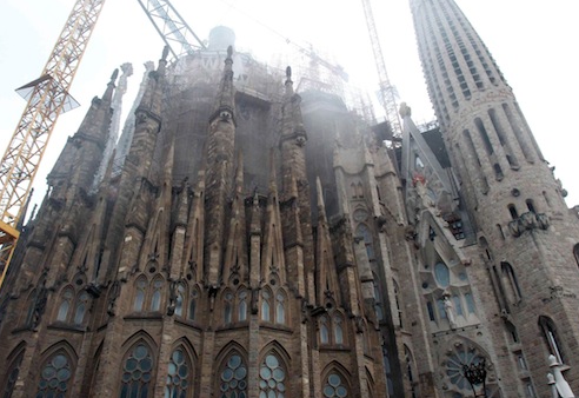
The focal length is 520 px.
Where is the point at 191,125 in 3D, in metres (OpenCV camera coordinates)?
(-5.95, -4.48, 32.00)

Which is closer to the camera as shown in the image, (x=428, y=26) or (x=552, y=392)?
(x=552, y=392)

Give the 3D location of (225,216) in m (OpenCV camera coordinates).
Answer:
(-2.99, 0.79, 24.80)

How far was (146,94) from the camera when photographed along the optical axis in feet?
98.1

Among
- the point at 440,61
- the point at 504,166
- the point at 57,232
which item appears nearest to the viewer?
the point at 57,232

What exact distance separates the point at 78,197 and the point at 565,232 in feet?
79.8

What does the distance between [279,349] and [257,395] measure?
6.91ft

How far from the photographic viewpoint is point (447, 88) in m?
36.3

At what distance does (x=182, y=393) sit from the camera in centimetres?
1955

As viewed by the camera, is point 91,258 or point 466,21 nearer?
point 91,258

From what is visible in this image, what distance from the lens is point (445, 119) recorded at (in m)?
36.8

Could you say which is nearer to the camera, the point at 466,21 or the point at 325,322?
the point at 325,322

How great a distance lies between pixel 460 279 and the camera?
28.0m

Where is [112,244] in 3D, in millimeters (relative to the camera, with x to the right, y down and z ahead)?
(-7831, 1995, 23687)

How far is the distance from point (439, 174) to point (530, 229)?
10448 millimetres

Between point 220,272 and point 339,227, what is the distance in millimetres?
6669

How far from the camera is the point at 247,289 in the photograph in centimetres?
2179

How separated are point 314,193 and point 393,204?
17.3 ft

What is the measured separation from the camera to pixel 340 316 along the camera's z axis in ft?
75.0

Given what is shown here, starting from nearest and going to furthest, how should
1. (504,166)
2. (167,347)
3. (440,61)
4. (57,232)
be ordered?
(167,347) < (57,232) < (504,166) < (440,61)

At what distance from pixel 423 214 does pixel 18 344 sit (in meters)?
21.7

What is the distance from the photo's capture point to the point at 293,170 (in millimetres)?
27871

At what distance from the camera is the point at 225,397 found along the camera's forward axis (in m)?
19.8
